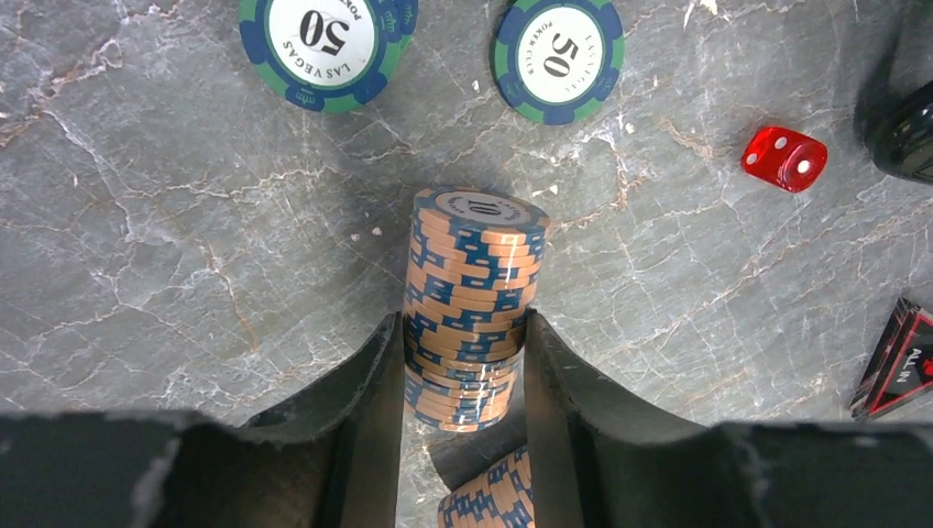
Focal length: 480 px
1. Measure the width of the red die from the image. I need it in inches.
0.9
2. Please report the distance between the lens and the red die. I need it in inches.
6.1
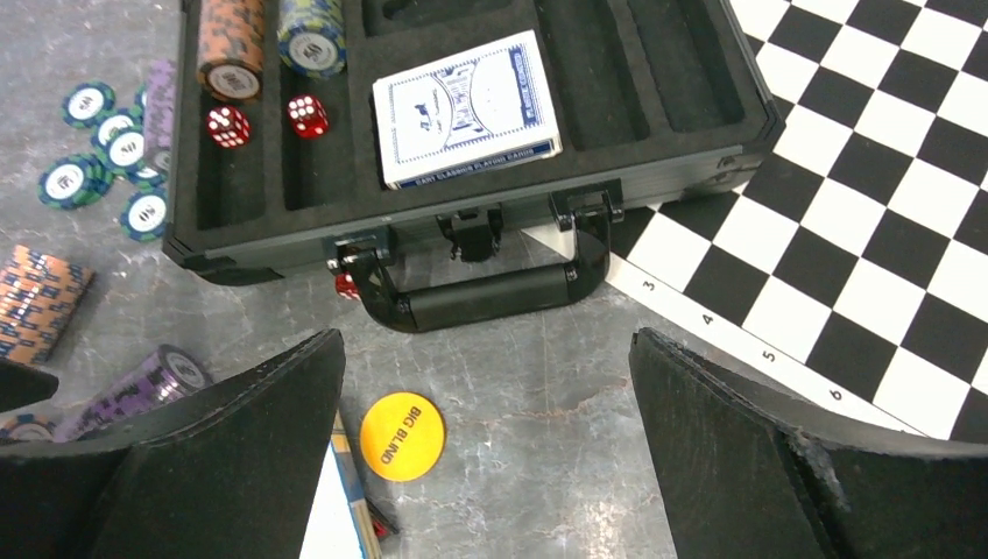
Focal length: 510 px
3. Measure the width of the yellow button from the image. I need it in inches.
1.9
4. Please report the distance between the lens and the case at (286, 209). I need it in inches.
10.5
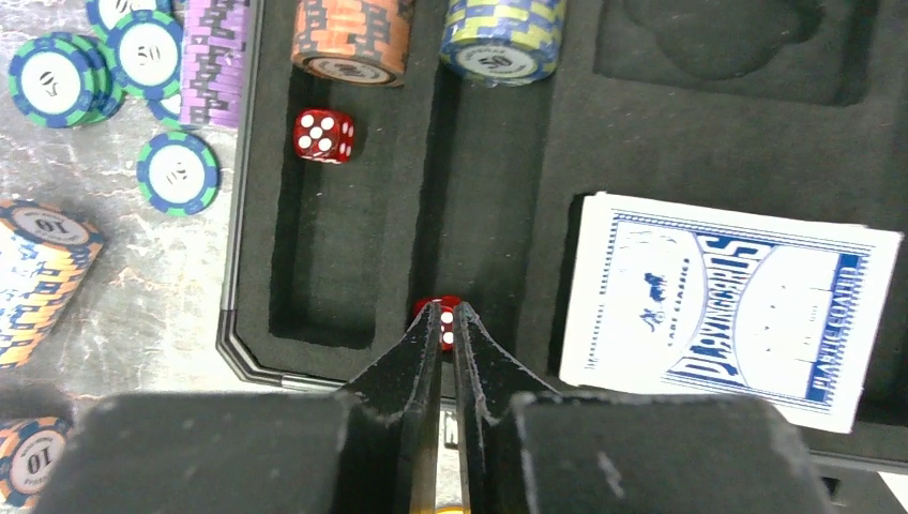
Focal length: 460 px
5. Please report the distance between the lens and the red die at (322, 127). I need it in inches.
6.6
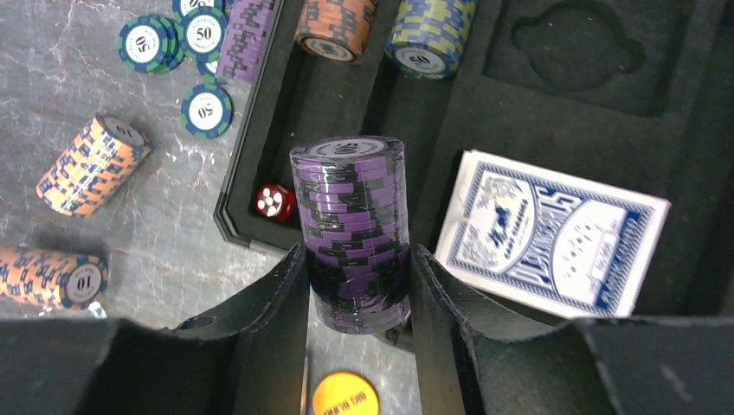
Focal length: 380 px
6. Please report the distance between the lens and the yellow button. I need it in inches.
10.5
